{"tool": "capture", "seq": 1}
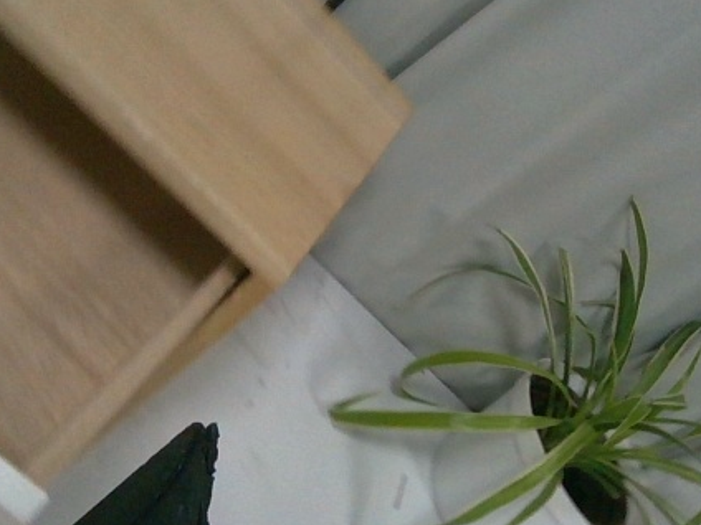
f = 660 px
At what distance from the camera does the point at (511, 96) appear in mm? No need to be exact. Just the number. 511
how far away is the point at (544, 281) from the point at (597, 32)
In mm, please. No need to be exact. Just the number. 213
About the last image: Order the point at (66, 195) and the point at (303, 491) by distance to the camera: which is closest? point at (66, 195)
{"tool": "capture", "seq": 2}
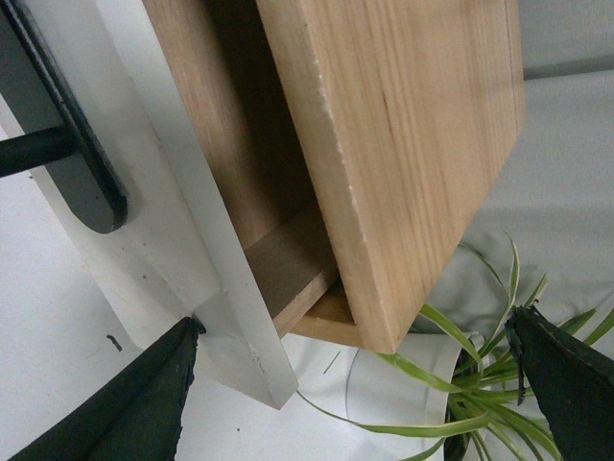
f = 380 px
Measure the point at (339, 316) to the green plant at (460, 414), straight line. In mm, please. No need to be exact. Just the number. 333
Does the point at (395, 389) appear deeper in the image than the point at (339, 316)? yep
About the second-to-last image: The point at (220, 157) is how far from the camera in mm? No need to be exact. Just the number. 281
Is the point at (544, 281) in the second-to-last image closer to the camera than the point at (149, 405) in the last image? nope
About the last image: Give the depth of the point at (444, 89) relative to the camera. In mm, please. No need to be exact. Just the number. 148
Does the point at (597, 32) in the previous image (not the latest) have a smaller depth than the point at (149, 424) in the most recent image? nope
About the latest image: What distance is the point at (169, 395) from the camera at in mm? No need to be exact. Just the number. 84
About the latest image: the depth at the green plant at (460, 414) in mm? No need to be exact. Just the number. 384
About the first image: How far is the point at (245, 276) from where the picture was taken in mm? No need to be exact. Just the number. 285
